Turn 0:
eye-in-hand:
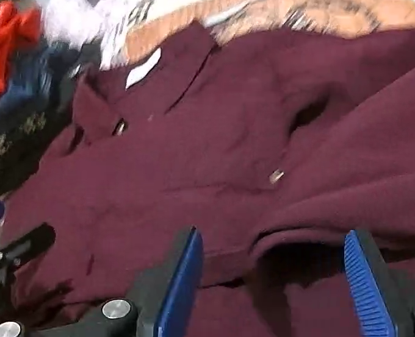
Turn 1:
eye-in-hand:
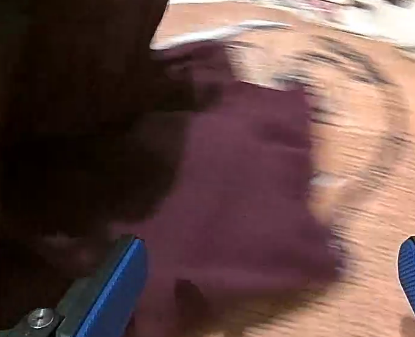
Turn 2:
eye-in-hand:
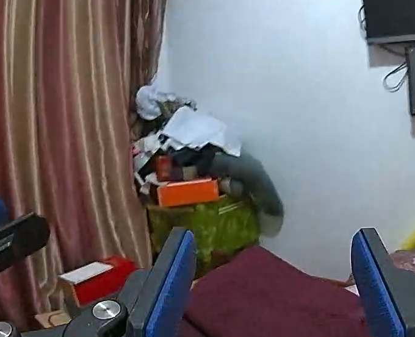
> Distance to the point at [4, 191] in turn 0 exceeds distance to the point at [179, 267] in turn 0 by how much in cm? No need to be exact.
50
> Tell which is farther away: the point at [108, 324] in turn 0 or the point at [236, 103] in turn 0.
point at [236, 103] in turn 0
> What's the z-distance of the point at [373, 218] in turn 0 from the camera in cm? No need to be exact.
16
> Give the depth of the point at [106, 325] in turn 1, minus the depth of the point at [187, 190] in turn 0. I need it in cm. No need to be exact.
-16
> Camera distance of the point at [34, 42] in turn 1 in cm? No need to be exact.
12
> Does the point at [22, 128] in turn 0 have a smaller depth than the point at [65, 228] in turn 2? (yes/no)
Yes.
